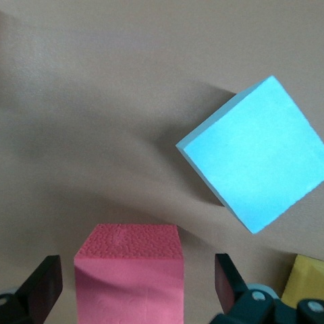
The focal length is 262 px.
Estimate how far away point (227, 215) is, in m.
0.195
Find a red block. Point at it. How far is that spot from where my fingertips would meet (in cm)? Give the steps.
Where the fingertips would meet: at (138, 258), depth ≈ 16.4 cm
Red block: at (128, 274), depth ≈ 13.8 cm
Ahead = object depth − fingertip depth = 13.8 − 16.4 = -2.6 cm
Right of the fingertips ≈ -0.4 cm
Down from the fingertips ≈ -0.1 cm
Total distance = √(ahead² + right² + down²) = √((-2.6)² + (-0.4)² + (-0.1)²) = 2.6 cm
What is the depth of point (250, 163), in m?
0.134
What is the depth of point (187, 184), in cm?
19.4
